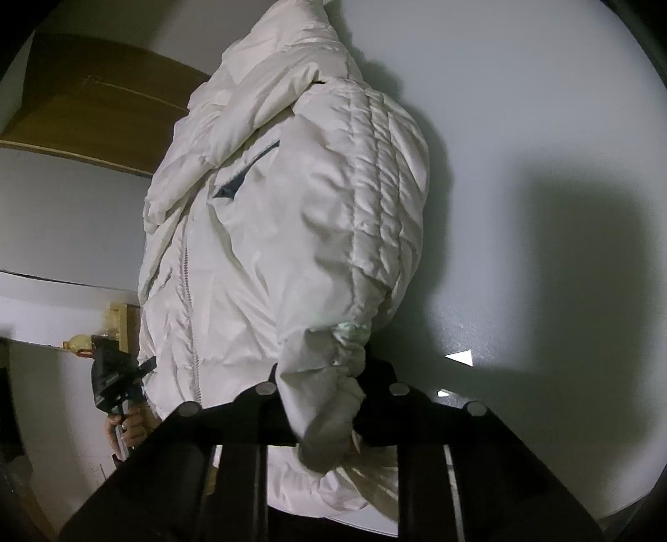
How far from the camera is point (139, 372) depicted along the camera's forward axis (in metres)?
0.309

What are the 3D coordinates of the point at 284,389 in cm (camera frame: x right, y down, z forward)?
(-1.5, 3.6, 7.5)

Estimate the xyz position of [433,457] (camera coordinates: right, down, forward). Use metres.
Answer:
(0.026, 0.047, 0.050)

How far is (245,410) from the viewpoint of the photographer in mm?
70

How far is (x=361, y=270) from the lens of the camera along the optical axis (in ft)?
0.293

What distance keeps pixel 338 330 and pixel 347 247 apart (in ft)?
0.097

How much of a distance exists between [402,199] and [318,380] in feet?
0.249

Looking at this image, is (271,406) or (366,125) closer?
(271,406)

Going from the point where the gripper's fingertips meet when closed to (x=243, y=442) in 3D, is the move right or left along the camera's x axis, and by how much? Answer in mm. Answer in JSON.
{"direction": "left", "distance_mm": 25}

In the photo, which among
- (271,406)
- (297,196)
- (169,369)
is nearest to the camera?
(271,406)

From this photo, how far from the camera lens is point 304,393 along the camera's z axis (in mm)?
74

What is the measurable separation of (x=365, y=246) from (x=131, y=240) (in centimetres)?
97.0

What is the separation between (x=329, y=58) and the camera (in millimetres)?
123

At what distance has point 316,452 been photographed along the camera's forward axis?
6.8 centimetres

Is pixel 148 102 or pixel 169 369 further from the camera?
pixel 148 102

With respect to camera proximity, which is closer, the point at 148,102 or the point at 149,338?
the point at 149,338

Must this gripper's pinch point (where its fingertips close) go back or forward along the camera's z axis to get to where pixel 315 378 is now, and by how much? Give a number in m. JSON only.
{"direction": "back", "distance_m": 0.051}

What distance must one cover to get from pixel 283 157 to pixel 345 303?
75mm

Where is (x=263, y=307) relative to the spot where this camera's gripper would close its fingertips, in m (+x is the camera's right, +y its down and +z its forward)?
(-0.039, -0.019, 0.009)

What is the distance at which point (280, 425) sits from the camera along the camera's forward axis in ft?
0.233

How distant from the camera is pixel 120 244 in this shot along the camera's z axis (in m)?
0.668

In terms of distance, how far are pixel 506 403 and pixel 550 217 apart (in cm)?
10.3

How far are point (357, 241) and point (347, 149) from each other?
42mm

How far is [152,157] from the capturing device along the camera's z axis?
84.5 centimetres

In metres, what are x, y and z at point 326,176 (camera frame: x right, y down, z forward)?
(-0.002, -0.040, 0.096)

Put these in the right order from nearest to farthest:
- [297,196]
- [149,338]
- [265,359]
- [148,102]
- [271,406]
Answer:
[271,406] → [297,196] → [265,359] → [149,338] → [148,102]

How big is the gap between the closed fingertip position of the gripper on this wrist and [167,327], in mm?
256
